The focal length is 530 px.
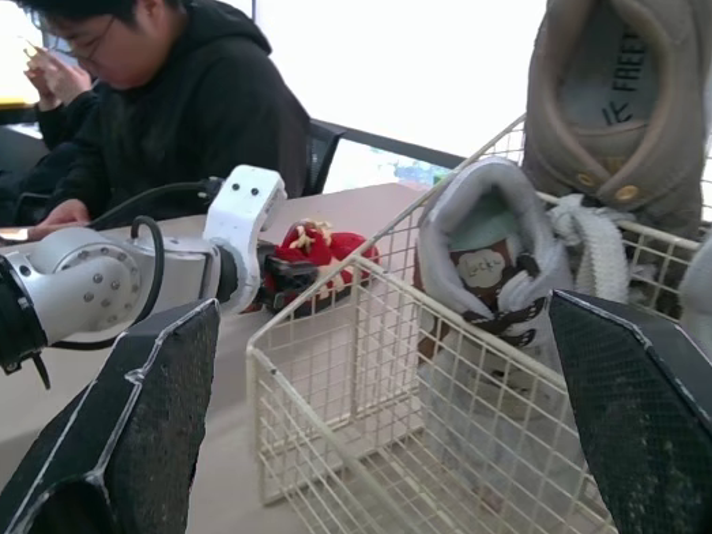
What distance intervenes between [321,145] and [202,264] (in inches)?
24.19

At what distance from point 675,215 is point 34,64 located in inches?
45.85

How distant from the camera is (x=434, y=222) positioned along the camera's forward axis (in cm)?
23.3

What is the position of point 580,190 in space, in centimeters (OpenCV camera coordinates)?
(10.2, -3.5, 24.7)

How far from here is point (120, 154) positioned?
900 millimetres

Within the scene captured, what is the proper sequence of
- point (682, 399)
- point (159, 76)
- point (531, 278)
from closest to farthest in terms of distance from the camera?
point (682, 399)
point (531, 278)
point (159, 76)

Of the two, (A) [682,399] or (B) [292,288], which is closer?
(A) [682,399]

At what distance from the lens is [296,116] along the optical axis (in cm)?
88.4

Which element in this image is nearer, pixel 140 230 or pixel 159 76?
pixel 140 230

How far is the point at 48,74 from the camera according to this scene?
1.022 metres

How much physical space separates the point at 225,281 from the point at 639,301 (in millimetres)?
253

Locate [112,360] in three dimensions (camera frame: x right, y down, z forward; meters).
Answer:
(-0.033, 0.013, 0.072)

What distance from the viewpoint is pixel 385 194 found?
0.889m

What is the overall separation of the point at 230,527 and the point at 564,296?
25.8 cm

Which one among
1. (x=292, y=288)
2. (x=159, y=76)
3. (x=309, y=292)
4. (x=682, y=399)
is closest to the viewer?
(x=682, y=399)

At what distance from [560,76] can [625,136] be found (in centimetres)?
4.0

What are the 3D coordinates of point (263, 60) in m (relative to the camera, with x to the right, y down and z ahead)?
(-0.153, -0.339, 0.868)

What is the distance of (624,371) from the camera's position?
77 mm

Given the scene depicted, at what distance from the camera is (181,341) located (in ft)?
0.275

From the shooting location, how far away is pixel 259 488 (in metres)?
0.310

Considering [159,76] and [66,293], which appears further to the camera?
[159,76]

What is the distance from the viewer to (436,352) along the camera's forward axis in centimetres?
25.0
